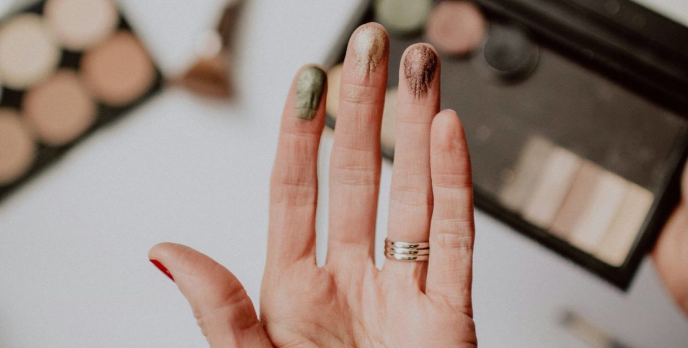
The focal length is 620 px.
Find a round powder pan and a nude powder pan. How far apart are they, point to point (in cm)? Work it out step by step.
Round powder pan: pixel (60, 109), depth ≈ 24.2 cm
Nude powder pan: pixel (118, 69), depth ≈ 24.2 cm
Offset across the image ≈ 2.7 cm
Depth offset = 24.2 - 24.2 = 0.0 cm
Straight-line distance = √(offset across the image² + depth offset²) = √(2.7² + 0.0²) = 2.7 cm
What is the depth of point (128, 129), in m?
0.245
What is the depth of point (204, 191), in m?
0.245
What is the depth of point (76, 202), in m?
0.247
